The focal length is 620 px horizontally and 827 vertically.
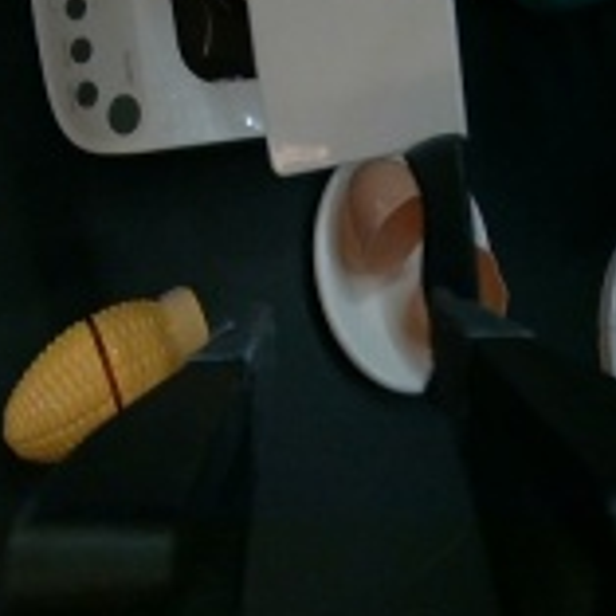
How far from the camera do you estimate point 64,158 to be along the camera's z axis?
0.976 ft

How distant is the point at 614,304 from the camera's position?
0.39 meters

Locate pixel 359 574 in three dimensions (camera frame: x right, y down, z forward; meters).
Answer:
(0.026, 0.103, 0.323)

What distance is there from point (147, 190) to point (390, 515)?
0.18 m

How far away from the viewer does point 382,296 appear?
33.8 cm

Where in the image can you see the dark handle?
(441,194)

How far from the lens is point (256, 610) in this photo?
0.998 feet

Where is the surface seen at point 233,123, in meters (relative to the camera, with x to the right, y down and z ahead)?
(-0.038, -0.070, 0.309)

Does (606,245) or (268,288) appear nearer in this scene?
(268,288)

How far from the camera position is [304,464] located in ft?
1.05

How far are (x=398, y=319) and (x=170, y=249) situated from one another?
0.12 meters

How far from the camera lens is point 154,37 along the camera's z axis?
0.980 feet

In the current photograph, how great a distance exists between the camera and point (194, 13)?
0.31 meters

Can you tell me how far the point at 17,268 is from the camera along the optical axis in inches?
11.24

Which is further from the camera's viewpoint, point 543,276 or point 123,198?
point 543,276

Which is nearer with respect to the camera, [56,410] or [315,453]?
[56,410]

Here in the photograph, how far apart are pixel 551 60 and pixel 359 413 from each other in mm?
238

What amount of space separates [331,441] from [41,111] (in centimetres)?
19.1
